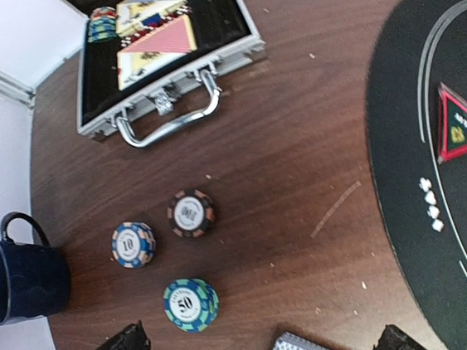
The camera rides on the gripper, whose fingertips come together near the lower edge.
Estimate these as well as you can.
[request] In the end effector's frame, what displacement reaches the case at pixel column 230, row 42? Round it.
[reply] 3 cm left / 12 cm up / 19 cm forward
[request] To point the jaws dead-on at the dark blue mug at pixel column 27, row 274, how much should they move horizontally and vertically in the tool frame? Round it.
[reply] 23 cm left / 6 cm down
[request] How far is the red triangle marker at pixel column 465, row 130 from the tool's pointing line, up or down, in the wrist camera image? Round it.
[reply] 6 cm up
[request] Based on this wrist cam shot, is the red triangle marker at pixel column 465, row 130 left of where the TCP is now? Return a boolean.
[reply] false
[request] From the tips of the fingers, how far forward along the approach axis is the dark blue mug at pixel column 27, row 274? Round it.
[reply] 9 cm
